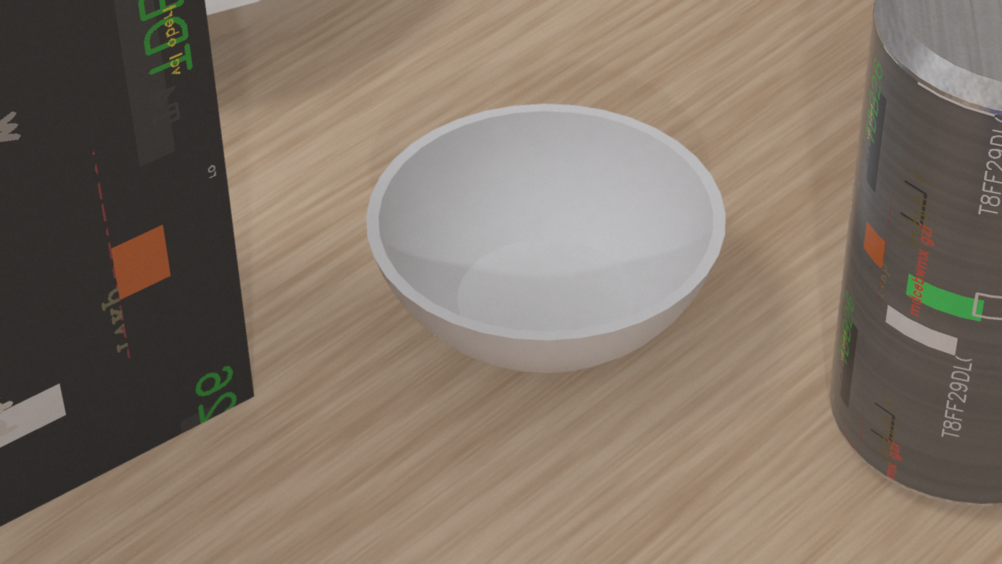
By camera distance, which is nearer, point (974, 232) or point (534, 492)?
point (974, 232)

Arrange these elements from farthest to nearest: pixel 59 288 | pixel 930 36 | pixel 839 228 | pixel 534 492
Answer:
pixel 839 228 > pixel 534 492 > pixel 59 288 > pixel 930 36

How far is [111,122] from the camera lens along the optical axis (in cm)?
48.6

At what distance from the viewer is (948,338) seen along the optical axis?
49.8cm

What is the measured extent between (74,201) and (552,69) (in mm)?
203

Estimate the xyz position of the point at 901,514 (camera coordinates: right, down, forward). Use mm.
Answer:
(93, 54, 533)

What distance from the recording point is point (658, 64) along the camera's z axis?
2.167 feet

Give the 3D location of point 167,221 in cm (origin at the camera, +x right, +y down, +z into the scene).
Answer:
(-7.4, -1.3, 51.2)

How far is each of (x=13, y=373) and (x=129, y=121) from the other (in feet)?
0.213

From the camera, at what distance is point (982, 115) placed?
45.7 cm

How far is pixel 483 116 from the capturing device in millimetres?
594

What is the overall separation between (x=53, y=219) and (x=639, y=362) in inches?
6.15

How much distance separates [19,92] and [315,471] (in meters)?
0.127

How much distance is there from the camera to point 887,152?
482 mm

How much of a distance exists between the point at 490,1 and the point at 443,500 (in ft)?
0.651

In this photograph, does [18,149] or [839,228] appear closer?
[18,149]

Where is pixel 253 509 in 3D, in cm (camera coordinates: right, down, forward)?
(-5.8, 5.3, 53.8)

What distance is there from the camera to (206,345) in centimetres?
54.3

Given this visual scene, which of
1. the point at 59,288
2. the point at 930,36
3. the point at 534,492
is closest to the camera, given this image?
the point at 930,36

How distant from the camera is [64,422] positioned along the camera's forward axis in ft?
1.731

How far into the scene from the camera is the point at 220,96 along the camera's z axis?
653mm

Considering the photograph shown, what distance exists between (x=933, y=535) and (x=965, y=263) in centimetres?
7.7

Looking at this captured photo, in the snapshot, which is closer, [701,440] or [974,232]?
[974,232]
